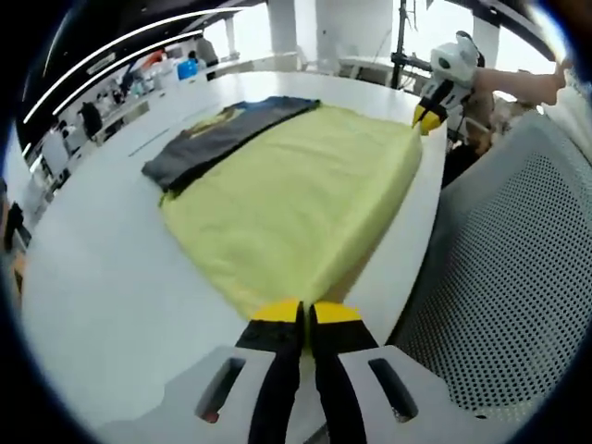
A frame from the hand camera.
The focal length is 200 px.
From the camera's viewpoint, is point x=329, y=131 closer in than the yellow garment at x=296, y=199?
No
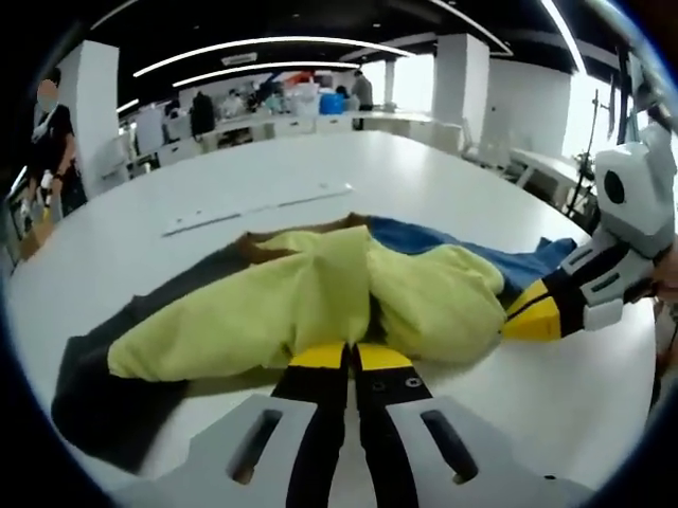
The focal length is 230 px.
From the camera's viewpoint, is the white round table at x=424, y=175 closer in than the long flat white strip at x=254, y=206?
No
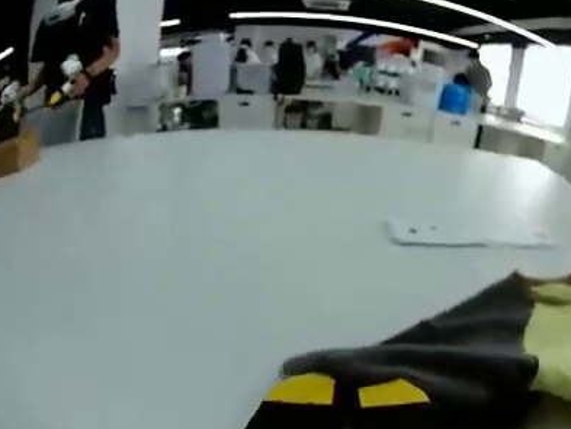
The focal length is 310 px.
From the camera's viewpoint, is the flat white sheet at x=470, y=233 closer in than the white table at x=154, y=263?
No
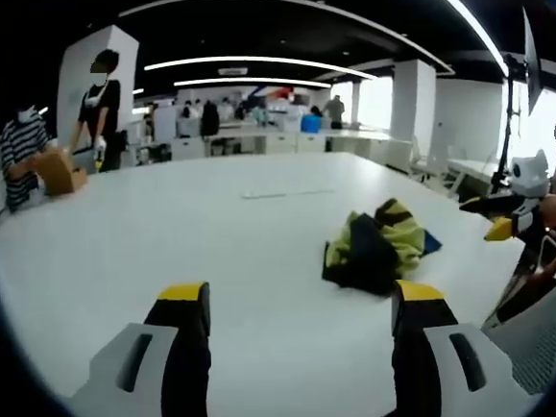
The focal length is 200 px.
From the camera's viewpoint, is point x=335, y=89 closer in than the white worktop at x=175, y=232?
No
